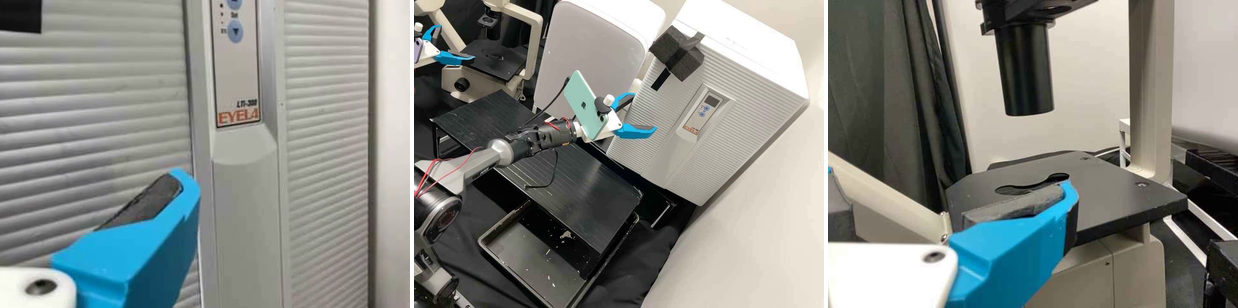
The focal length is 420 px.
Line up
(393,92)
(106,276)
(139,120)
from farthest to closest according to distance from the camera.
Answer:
(393,92) > (139,120) > (106,276)

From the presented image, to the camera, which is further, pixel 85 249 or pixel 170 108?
pixel 170 108

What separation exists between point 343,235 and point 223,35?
0.14 meters

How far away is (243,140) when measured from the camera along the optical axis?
0.656 feet

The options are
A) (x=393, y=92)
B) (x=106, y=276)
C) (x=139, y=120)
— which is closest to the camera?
(x=106, y=276)

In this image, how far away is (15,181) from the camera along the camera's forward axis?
0.14 metres

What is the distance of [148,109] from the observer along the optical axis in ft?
0.55

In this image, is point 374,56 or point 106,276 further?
point 374,56

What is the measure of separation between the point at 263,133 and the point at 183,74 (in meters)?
0.05

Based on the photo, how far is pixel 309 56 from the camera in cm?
22.0

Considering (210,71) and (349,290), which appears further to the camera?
(349,290)

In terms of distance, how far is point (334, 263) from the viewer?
0.25 m

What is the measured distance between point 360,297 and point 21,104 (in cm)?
22.9

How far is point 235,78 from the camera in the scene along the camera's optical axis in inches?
7.69

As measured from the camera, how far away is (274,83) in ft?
0.68

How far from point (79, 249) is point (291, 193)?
15.9 centimetres

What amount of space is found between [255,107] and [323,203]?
2.86 inches

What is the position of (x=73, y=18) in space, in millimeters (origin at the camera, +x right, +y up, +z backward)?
(-47, 49, -146)

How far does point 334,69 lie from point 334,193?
69 mm

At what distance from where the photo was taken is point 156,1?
0.540 feet

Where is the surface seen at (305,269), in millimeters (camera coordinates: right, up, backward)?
(54, -63, -236)

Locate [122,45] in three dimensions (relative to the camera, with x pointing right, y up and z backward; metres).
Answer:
(-0.031, 0.042, -0.159)

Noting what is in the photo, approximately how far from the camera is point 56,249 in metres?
0.15
